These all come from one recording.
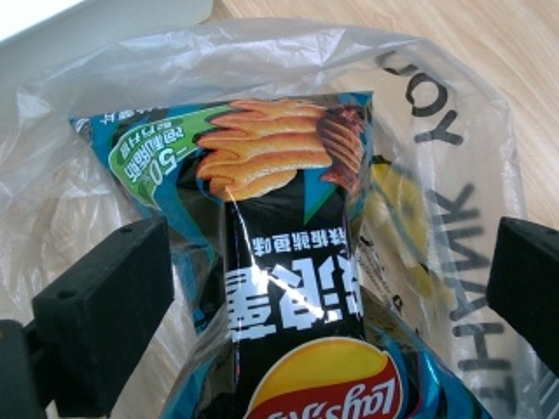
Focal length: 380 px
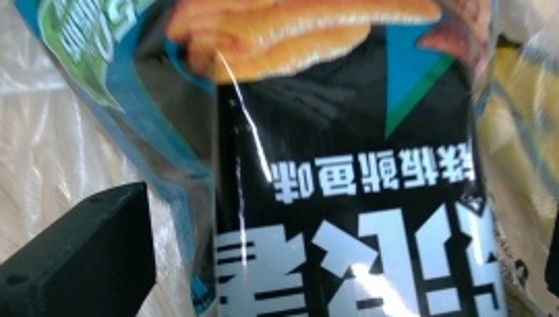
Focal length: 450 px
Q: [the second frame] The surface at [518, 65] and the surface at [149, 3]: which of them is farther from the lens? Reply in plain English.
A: That's the surface at [518, 65].
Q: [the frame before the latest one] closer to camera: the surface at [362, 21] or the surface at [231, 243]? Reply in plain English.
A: The surface at [231, 243] is nearer.
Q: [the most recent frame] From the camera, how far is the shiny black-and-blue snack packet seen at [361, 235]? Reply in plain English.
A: Its depth is about 7 cm.
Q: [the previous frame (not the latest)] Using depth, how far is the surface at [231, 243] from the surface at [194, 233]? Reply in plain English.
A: Around 5 cm.
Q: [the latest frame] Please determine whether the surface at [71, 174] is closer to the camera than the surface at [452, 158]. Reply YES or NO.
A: NO
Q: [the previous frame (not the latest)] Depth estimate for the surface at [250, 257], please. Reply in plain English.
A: Approximately 13 cm.
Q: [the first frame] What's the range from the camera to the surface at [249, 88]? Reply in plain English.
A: 19 cm.
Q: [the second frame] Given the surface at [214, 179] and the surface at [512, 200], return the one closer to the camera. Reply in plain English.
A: The surface at [214, 179] is nearer the lens.
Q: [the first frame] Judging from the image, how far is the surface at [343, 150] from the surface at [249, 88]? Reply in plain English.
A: Around 6 cm, point to point.
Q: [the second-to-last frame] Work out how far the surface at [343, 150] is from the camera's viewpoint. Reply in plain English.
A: I'd estimate 17 cm.
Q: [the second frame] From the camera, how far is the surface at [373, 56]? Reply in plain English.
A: It's about 8 cm away.
